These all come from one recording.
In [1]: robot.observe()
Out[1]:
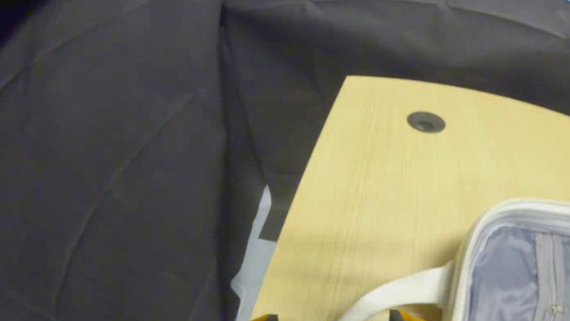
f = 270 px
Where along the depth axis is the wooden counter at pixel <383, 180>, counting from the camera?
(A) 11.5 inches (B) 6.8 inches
A
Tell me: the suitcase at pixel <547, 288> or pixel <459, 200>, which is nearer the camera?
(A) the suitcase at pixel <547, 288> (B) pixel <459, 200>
A
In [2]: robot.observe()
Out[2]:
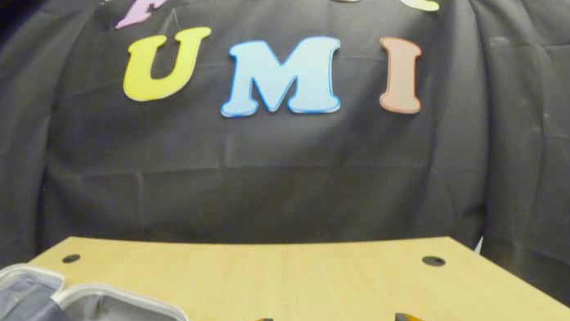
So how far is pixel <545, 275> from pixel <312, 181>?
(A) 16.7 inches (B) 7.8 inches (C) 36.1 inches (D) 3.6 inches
C
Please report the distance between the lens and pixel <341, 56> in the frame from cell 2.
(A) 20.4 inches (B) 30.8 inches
B
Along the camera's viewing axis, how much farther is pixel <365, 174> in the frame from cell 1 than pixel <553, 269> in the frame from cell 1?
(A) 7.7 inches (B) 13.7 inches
A
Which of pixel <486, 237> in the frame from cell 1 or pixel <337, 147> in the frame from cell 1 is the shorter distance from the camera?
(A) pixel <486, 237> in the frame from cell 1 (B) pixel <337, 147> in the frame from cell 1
A
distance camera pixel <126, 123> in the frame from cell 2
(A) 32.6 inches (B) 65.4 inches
A
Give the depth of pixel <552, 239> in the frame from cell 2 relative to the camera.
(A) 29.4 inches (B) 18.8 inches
B
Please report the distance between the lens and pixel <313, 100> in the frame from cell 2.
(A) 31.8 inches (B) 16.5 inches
A
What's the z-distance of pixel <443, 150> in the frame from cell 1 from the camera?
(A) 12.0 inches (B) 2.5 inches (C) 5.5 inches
A
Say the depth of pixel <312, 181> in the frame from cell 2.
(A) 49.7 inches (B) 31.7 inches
B
